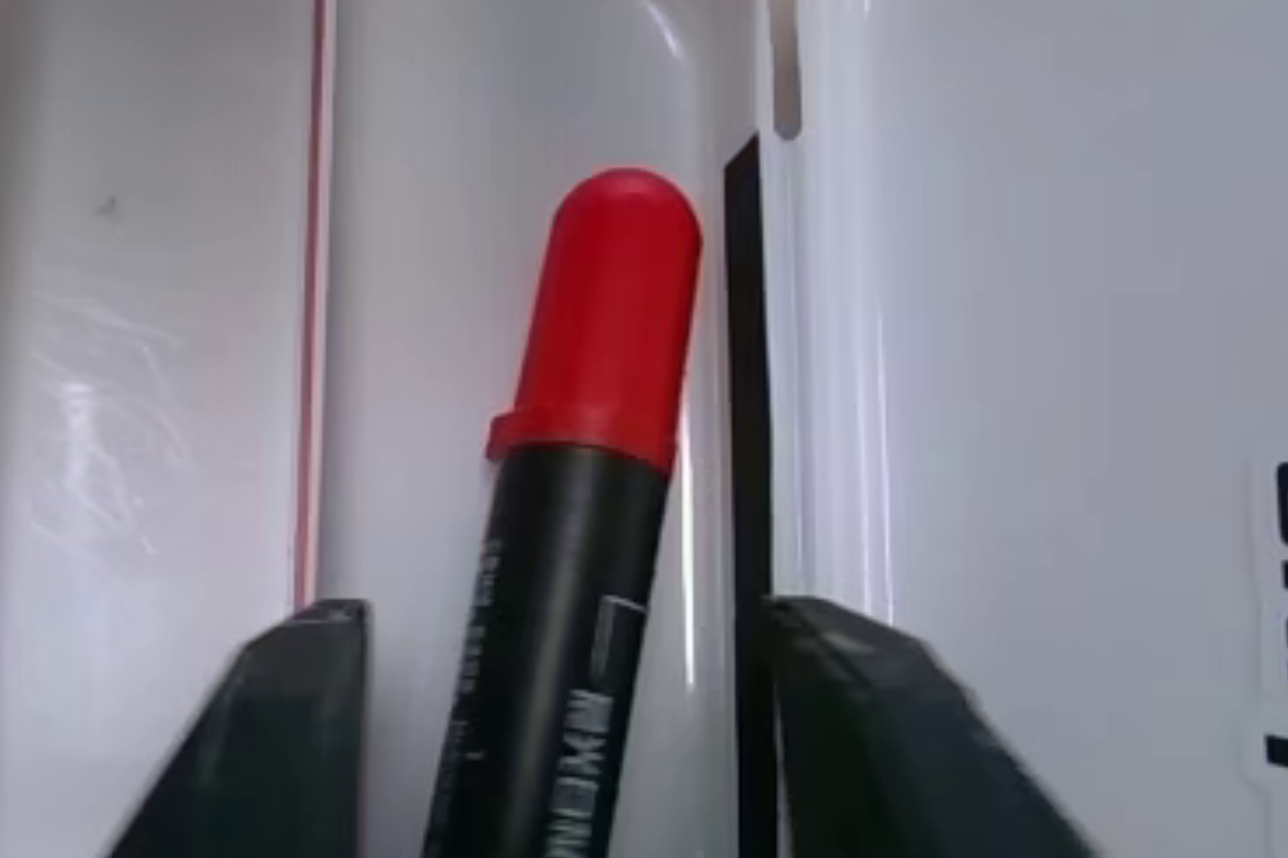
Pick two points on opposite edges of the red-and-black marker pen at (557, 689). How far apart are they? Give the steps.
Real size ~ 1.6 cm
Opposite edges: (459, 672), (631, 702)
Size in pixels = sqrt((631 - 459)**2 + (702 - 672)**2) = 175 px
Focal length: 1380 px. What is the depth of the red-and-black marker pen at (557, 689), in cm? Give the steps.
Depth = focal length * real size / size in pixels = 1380 * 1.6 / 175 = 12.6 cm
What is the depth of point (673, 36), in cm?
15.7
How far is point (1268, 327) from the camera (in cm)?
11.4
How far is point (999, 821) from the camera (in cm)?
9.0
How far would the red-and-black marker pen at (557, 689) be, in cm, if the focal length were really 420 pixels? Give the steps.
Depth = focal length * real size / size in pixels = 420 * 1.6 / 175 = 3.8 cm
